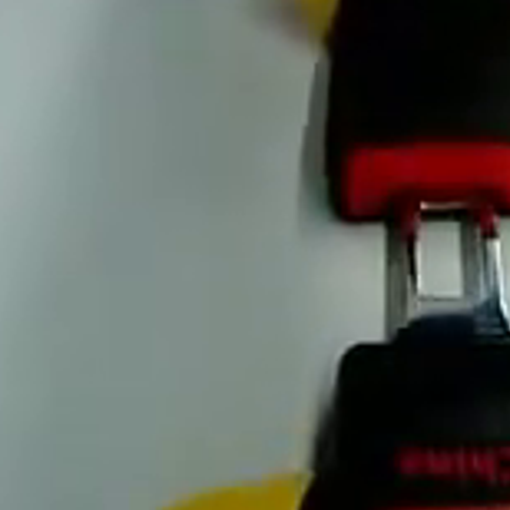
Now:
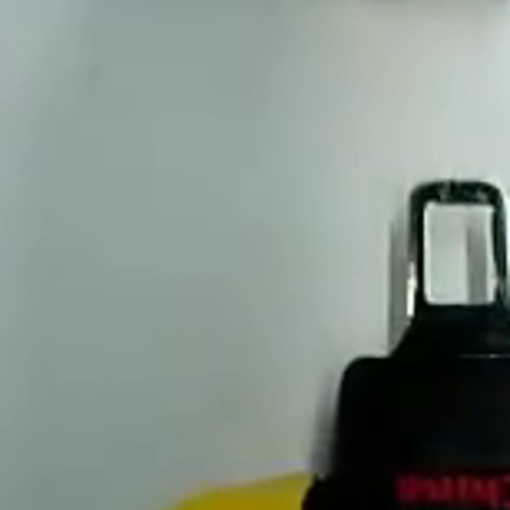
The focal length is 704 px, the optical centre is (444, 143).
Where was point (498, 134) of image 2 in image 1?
out of view
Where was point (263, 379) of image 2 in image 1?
out of view
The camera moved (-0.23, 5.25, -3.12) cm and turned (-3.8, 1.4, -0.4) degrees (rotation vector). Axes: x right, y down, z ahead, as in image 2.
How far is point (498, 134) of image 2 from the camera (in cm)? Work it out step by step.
In image 1: out of view, so can't triangulate
Depth ≈ 18.1 cm
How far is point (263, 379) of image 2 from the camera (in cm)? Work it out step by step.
In image 1: out of view, so can't triangulate
Depth ≈ 14.5 cm
